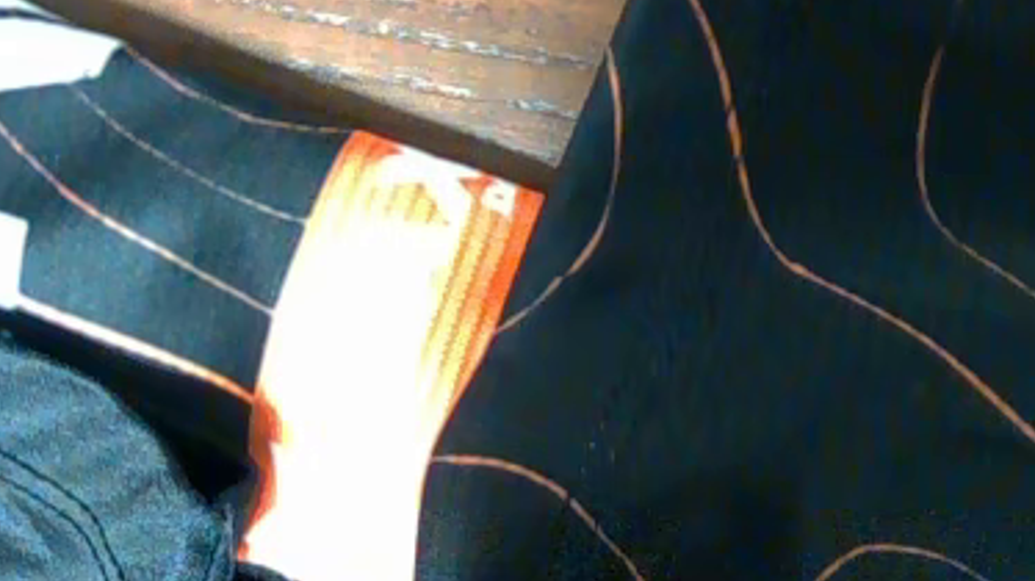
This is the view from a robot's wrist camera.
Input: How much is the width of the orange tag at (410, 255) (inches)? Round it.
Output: Just about 1 in.
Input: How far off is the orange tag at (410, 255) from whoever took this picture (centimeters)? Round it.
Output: Close to 10 cm.
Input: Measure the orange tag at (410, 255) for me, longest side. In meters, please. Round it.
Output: It comes to about 0.05 m.
